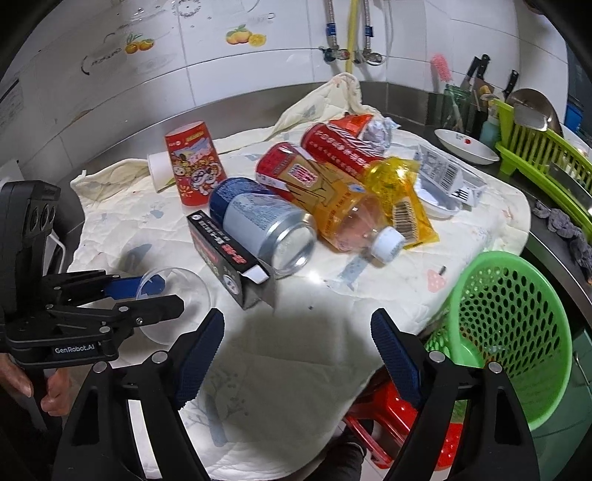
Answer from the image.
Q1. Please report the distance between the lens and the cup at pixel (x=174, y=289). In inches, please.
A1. It's about 7.4 in away.

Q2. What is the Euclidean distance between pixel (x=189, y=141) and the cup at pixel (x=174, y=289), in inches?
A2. About 6.8 in, straight-line.

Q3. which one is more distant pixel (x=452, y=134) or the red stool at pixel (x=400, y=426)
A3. Pixel (x=452, y=134) lies farther out.

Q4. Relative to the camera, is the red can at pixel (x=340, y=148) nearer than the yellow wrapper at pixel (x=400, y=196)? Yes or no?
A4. No.

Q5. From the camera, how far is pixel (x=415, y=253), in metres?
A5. It's 0.215 m away.

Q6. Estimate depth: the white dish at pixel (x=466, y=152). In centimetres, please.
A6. About 36.2 cm.

